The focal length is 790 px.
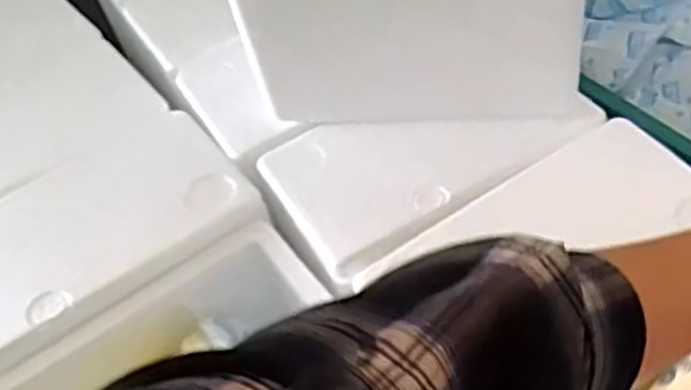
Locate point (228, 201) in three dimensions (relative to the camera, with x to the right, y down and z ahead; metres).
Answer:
(-0.089, 0.005, 0.623)

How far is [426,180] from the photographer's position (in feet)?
1.934

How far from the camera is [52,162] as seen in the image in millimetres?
683

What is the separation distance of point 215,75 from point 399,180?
0.235 metres

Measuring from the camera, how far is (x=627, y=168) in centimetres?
56.8

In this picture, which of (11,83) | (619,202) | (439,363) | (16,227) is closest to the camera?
(439,363)

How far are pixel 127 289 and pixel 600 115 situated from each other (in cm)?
38.2

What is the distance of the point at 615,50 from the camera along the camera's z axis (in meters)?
0.776

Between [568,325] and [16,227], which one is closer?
[568,325]

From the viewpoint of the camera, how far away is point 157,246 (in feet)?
1.978

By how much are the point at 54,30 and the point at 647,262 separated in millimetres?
643

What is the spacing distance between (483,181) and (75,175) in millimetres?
332

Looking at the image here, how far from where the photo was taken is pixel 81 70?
0.763 m

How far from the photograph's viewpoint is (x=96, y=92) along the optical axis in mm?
736

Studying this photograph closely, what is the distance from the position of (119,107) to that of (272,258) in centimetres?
22.5

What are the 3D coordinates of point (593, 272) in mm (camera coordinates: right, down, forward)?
(108, 34, 333)

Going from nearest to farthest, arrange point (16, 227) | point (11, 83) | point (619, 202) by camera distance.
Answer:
1. point (619, 202)
2. point (16, 227)
3. point (11, 83)

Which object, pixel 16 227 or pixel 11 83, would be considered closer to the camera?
pixel 16 227

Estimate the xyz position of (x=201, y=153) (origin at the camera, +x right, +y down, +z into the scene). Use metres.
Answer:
(-0.115, -0.034, 0.655)

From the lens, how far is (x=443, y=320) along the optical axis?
0.289 metres

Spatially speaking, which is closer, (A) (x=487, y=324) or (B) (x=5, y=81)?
(A) (x=487, y=324)

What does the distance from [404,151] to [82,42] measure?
368 millimetres

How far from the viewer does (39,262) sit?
606mm
